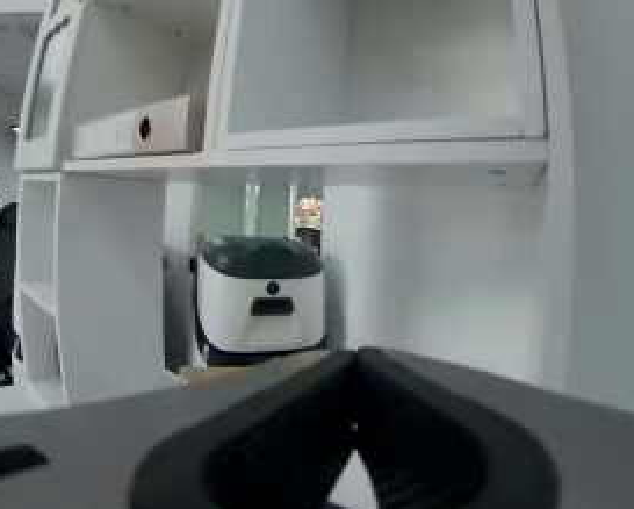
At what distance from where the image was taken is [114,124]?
411 millimetres

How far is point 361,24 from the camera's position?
18.39 inches

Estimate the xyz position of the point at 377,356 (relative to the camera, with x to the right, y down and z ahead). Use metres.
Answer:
(0.018, 0.032, 0.110)

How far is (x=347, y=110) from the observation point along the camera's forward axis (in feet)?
1.64

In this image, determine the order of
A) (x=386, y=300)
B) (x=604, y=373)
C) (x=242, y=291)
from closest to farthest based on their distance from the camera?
1. (x=604, y=373)
2. (x=386, y=300)
3. (x=242, y=291)

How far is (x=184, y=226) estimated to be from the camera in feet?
6.54

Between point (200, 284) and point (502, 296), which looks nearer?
point (502, 296)

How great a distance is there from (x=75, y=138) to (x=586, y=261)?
2.584 ft

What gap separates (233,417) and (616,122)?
0.53 metres

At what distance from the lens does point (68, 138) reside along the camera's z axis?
0.53 metres

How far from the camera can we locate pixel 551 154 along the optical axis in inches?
6.93

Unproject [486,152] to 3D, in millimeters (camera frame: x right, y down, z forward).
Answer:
(107, -61, 197)

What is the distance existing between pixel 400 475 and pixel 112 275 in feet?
2.27

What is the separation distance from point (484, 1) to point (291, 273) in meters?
1.18

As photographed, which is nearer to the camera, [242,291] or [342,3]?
[342,3]

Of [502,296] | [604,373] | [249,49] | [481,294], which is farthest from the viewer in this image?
[481,294]

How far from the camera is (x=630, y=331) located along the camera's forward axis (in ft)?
1.24

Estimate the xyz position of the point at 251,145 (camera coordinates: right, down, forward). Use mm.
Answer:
(-59, -94, 296)

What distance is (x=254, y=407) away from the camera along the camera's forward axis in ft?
0.27

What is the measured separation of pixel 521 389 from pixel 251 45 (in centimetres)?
36.4

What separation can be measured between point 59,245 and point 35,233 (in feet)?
0.86

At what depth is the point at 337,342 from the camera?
1576mm

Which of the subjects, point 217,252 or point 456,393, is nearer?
point 456,393
